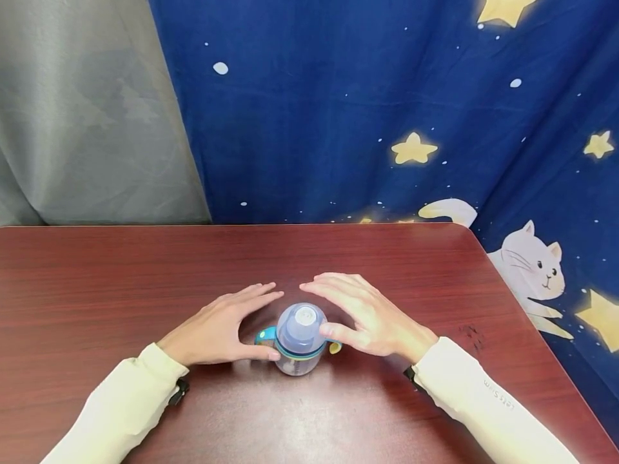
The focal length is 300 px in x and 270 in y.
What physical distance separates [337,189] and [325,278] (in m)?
0.255

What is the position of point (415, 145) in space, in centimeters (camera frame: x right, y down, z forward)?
(19.1, -17.2, 53.7)

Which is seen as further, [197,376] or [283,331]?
[197,376]

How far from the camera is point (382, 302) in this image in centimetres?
38.4

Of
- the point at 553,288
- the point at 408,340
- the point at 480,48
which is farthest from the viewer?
the point at 553,288

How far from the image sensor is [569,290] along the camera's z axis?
48.1cm

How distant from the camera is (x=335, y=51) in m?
0.399

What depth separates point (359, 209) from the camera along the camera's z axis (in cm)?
65.9

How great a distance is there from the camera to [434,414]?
42.9 cm

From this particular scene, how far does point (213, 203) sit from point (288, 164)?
174 mm

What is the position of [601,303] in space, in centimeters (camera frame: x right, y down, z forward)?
(43.9, 12.0, 43.5)

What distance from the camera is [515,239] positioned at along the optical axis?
0.589 metres

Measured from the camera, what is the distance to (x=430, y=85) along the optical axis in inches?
17.72

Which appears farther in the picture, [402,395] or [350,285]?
[402,395]

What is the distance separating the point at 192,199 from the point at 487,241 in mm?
638

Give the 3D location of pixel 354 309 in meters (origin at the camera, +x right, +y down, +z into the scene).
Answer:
(0.055, 0.104, 0.365)

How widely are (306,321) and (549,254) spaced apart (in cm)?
45.6

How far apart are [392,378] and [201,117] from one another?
519 millimetres

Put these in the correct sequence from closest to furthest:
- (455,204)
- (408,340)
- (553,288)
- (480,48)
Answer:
(408,340) < (480,48) < (553,288) < (455,204)

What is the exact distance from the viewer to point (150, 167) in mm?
546

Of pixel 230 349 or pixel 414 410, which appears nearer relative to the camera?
pixel 230 349

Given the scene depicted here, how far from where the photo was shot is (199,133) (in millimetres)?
478

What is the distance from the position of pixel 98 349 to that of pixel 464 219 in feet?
2.446
